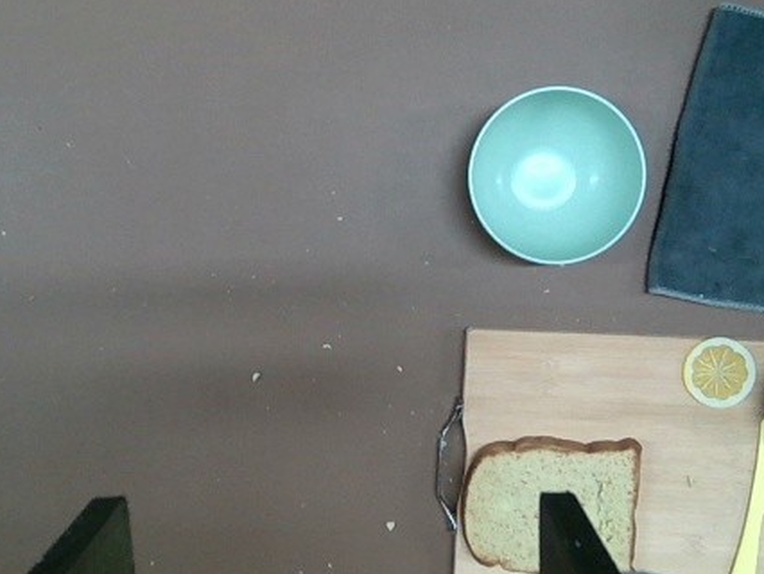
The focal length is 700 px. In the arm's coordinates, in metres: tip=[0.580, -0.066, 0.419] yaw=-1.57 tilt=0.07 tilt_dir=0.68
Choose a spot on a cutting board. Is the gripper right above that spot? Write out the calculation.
Cutting board: pixel (583, 388)
Spot straight below the gripper: (388, 295)
Offset right in the picture: about 0.159 m
Offset up in the picture: about -0.076 m
Picture right, in the arm's axes = (cos(yaw), sin(yaw)) = (cos(-1.57), sin(-1.57)) = (0.001, -1.000)
Picture up, in the arm's axes = (-sin(yaw), cos(yaw)) = (1.000, 0.001)
Move = offset right * picture right + offset up * picture up = 0.159 * (0.001, -1.000) + (-0.076) * (1.000, 0.001) = (-0.076, -0.159) m
New position = tip + move = (0.580, -0.066) + (-0.076, -0.159) = (0.504, -0.225) m
Distance to move = sqrt((-0.076)^2 + (-0.159)^2) = 0.176 m
Lined up (within 0.02 m)? 0.176 >= 0.02, so no
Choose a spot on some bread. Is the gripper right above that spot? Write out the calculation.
Bread: pixel (512, 472)
Spot straight below the gripper: (388, 295)
Offset right in the picture: about 0.098 m
Offset up in the picture: about -0.139 m
Picture right, in the arm's axes = (cos(yaw), sin(yaw)) = (cos(-1.57), sin(-1.57)) = (0.001, -1.000)
Picture up, in the arm's axes = (-sin(yaw), cos(yaw)) = (1.000, 0.001)
Move = offset right * picture right + offset up * picture up = 0.098 * (0.001, -1.000) + (-0.139) * (1.000, 0.001) = (-0.139, -0.098) m
New position = tip + move = (0.580, -0.066) + (-0.139, -0.098) = (0.441, -0.164) m
Distance to move = sqrt((-0.139)^2 + (-0.098)^2) = 0.170 m
Lined up (within 0.02 m)? 0.170 >= 0.02, so no
